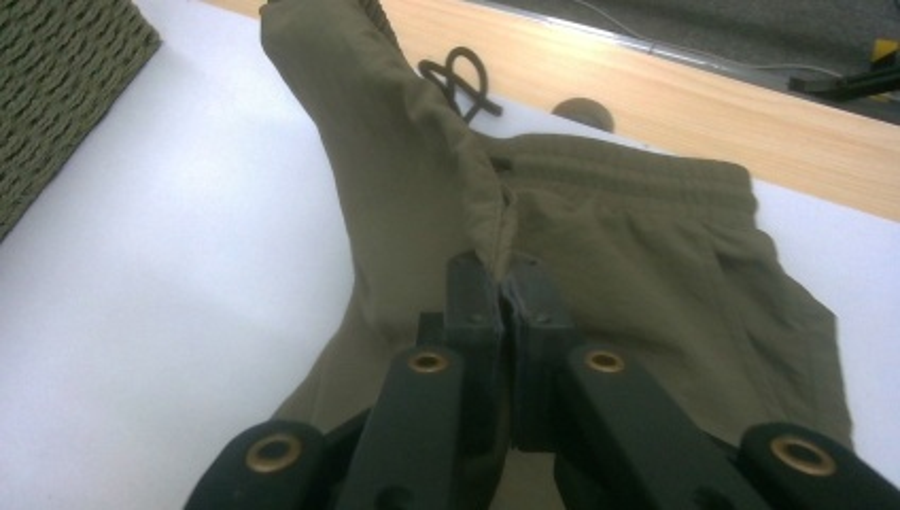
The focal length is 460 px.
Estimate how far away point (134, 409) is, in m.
0.282
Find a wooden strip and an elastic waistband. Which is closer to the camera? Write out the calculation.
Wooden strip: at (816, 149), depth ≈ 33.8 cm
Elastic waistband: at (646, 181), depth ≈ 30.3 cm
Depths: 30.3 < 33.8
Closer: elastic waistband
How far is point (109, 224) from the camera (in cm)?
32.8
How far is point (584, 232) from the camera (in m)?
0.285
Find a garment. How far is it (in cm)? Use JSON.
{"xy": [633, 217], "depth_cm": 29.5}
